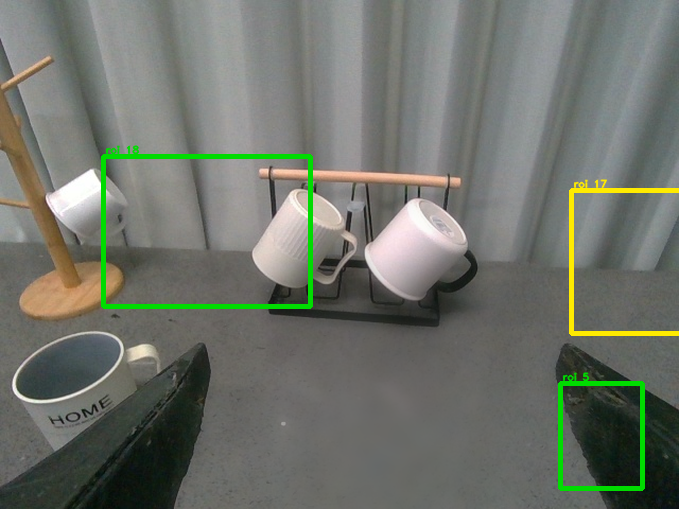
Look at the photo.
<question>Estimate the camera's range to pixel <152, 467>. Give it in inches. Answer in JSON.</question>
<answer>{"estimate_in": 2.9}</answer>
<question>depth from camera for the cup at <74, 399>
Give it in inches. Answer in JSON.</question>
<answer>{"estimate_in": 12.7}</answer>
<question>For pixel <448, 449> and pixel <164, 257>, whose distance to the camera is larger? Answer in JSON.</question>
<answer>{"estimate": "pixel <164, 257>"}</answer>
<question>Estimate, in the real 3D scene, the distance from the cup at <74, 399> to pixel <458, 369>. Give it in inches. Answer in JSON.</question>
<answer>{"estimate_in": 14.7}</answer>
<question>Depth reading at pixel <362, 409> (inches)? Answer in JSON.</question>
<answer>{"estimate_in": 16.8}</answer>
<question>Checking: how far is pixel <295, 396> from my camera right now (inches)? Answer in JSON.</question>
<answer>{"estimate_in": 17.5}</answer>
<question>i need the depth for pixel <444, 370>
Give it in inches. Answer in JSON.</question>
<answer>{"estimate_in": 18.7}</answer>
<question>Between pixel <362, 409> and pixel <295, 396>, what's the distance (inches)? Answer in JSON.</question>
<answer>{"estimate_in": 2.8}</answer>
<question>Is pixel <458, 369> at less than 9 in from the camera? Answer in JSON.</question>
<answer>{"estimate": false}</answer>
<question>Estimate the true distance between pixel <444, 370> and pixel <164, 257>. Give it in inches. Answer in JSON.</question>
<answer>{"estimate_in": 18.8}</answer>
